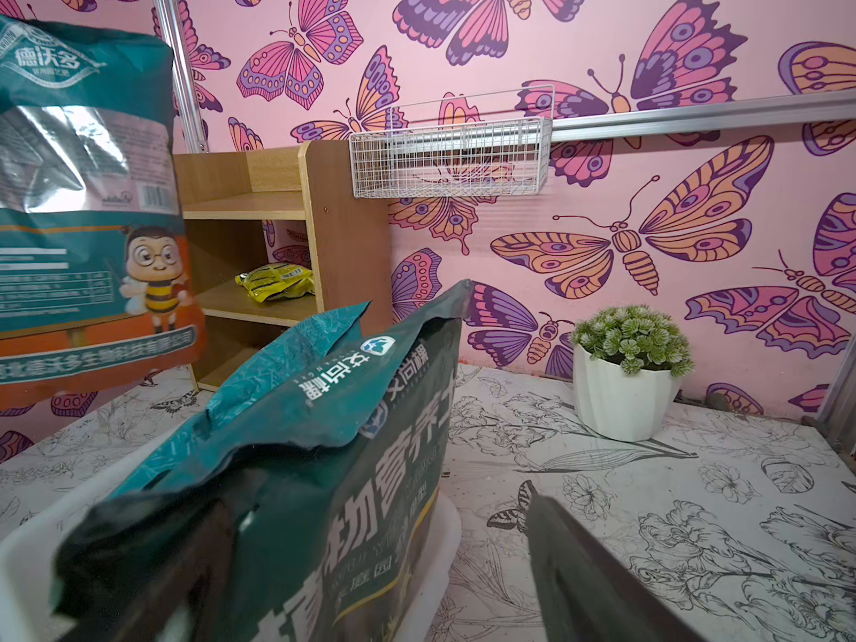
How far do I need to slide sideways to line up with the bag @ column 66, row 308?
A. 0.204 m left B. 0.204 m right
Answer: A. 0.204 m left
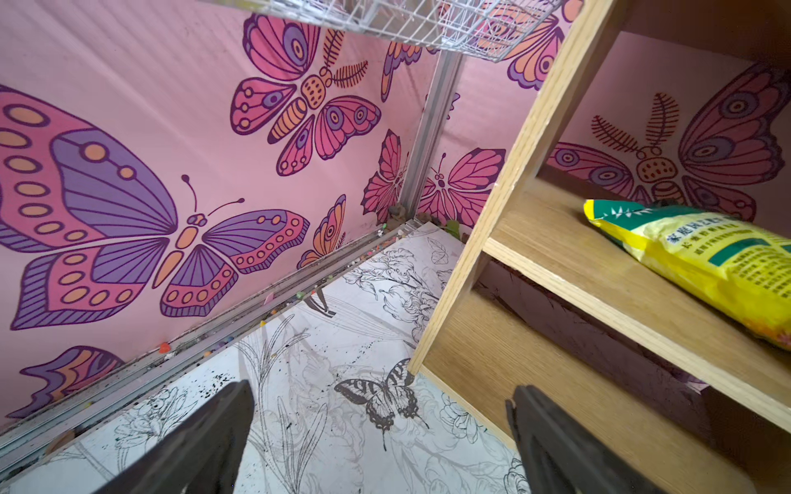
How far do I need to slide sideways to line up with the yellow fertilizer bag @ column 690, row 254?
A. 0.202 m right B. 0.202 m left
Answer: A. 0.202 m right
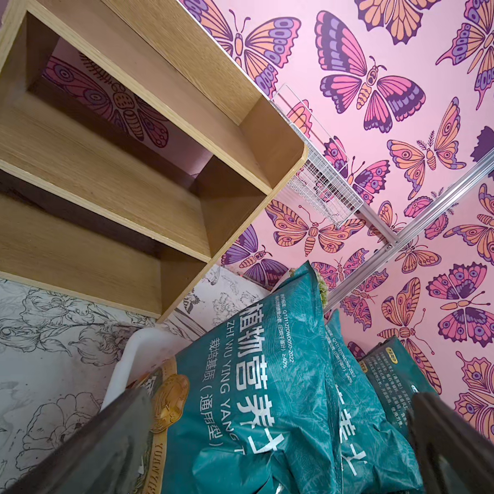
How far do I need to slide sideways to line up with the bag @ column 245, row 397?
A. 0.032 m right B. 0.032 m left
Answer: B. 0.032 m left
